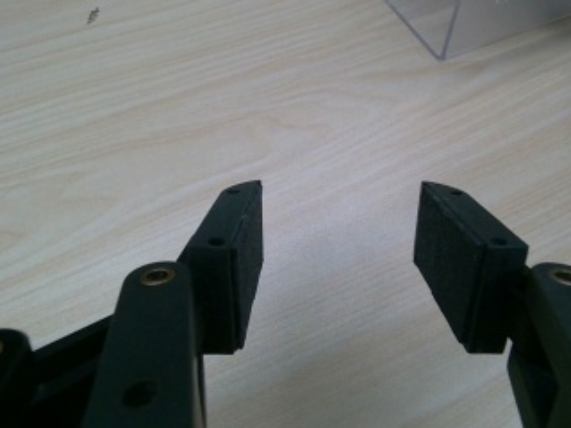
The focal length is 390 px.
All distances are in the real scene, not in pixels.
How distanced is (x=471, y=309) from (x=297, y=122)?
0.451ft

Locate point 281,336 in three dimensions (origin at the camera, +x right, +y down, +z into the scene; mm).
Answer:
(-1, 45, 143)

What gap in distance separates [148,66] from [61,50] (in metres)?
0.059

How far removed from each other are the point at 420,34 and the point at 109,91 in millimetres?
175

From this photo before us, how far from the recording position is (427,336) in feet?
0.451

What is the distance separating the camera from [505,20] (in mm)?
194

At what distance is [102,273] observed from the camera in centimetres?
16.4

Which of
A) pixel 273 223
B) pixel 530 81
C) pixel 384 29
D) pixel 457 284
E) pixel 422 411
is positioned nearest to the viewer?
pixel 457 284

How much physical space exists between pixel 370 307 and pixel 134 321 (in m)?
0.100

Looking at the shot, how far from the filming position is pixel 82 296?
0.160 meters

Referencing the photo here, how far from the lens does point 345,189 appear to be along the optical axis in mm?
171

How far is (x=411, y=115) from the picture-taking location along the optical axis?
189 mm

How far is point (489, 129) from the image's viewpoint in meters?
0.180

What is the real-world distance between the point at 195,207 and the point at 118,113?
0.076m

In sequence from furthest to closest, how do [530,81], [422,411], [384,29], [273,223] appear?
[384,29] > [530,81] > [273,223] > [422,411]

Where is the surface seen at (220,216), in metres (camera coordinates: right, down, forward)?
(-0.015, 0.001, 0.091)

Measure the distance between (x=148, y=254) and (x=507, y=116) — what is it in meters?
0.180

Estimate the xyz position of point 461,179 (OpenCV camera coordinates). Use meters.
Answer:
(0.079, -0.016, 0.168)

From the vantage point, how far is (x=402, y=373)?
0.132 meters

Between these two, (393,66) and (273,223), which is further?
(393,66)

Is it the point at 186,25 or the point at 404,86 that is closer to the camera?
the point at 404,86

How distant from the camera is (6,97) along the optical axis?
222 mm

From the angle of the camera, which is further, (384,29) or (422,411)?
(384,29)
